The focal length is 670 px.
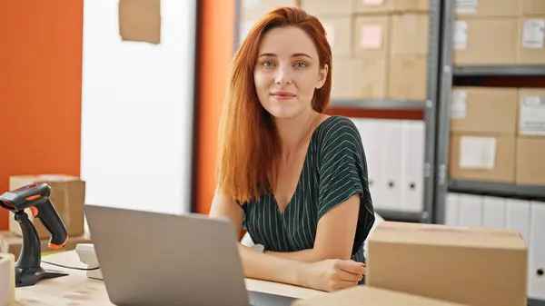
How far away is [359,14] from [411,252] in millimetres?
2377

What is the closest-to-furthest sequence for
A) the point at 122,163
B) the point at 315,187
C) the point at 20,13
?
the point at 315,187 → the point at 20,13 → the point at 122,163

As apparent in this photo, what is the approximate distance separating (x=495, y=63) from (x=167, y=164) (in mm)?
1922

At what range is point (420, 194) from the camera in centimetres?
323

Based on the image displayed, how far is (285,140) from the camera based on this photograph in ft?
6.25

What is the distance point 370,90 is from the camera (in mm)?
3297

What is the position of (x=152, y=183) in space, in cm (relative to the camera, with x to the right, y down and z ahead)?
(-69, 18, 384)

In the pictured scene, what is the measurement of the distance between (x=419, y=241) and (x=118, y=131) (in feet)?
8.78

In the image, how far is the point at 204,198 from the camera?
161 inches

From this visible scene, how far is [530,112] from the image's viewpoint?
9.91ft

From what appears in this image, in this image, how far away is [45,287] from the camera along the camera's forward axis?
144cm

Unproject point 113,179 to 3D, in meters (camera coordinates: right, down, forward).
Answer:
(-0.83, 0.14, 3.50)

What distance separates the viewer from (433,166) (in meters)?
3.22

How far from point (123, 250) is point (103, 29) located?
2.40 metres

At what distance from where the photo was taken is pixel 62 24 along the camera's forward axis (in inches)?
99.7

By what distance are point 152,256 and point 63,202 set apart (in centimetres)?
102

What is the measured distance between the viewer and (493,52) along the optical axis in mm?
3090

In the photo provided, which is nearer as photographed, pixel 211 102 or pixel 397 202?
pixel 397 202

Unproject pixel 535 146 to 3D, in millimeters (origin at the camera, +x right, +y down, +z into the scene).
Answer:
(1174, -28, 3006)

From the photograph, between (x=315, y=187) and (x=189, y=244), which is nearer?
(x=189, y=244)

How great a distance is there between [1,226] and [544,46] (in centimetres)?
237

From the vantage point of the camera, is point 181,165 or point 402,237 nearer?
point 402,237

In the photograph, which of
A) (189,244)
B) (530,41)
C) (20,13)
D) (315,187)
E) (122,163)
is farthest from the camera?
(122,163)
